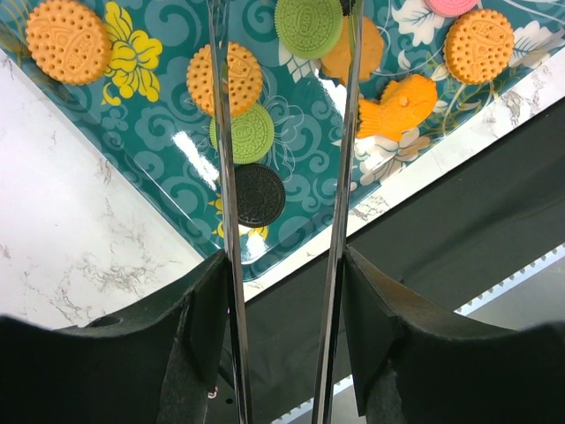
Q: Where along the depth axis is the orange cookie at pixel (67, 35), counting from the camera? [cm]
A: 20.8 cm
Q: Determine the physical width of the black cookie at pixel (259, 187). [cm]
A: 3.5 cm
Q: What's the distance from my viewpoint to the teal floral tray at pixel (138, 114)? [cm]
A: 23.5 cm
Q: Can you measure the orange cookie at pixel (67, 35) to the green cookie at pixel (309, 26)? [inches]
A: 5.8 in
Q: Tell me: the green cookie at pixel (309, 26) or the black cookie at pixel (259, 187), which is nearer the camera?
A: the green cookie
